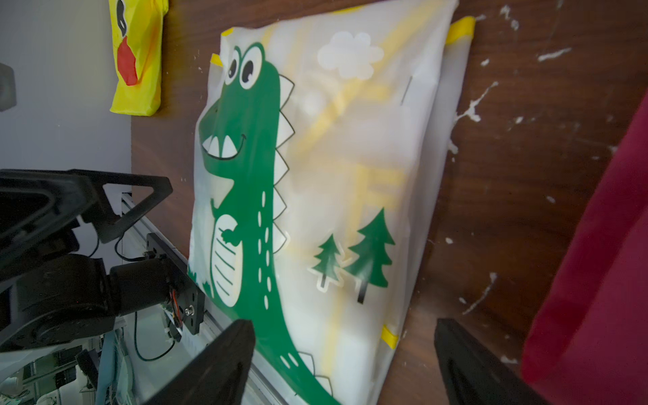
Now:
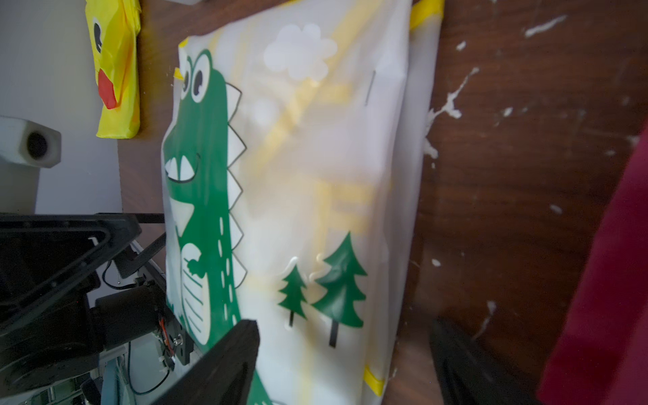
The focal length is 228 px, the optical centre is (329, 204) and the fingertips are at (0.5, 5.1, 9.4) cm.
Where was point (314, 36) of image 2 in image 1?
[364, 43]
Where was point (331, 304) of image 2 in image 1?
[362, 268]
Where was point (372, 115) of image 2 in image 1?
[407, 113]
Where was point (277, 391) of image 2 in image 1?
[305, 342]
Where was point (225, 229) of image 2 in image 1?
[267, 202]
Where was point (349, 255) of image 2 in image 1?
[381, 227]
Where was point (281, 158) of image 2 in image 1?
[324, 143]
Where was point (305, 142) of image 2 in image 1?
[347, 131]
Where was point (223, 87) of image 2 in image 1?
[276, 78]
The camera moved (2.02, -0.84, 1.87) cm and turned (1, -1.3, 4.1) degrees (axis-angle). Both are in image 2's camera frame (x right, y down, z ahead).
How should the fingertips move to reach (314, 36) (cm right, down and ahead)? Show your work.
Match in image 1: (364, 43)
Lens distortion: small
Corrected for the turn = (364, 43) rotated by (-1, 1.3, -4.1) degrees = (357, 46)
Shift in x = 357 − 314 = 43 px
Pixels from centre = 357 − 329 = 28 px
Depth = (focal length × move right − pixels from centre × move ahead) ÷ shift = (228 × 2.02 − 28 × 1.87) ÷ 43 = (460.56 − 52.36) ÷ 43 = 408.2 ÷ 43 = 9.5 cm
Right of the camera ≈ -0.7 cm
Down from the camera ≈ -6.5 cm
Offset = (right, down, depth) − fingertips = (-0.7, -6.5, 9.5) − (0.5, 5.1, 9.4) = (-1.2, -11.6, 0.1) cm
Between the fingers? no
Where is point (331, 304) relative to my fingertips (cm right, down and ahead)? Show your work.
Match in image 1: (362, 268)
Lens distortion: small
Corrected for the turn = (362, 268) rotated by (-1, 1.3, -4.1) degrees = (372, 270)
Shift in x = 372 − 331 = 41 px
Pixels from centre = 372 − 329 = 43 px
Depth = (focal length × move right − pixels from centre × move ahead) ÷ shift = (228 × 2.02 − 43 × 1.87) ÷ 41 = (460.56 − 80.41) ÷ 41 = 380.15 ÷ 41 = 9.3 cm
Right of the camera ≈ 0.1 cm
Down from the camera ≈ 3.8 cm
Offset = (right, down, depth) − fingertips = (0.1, 3.8, 9.3) − (0.5, 5.1, 9.4) = (-0.4, -1.3, -0.1) cm
Between the fingers? maybe
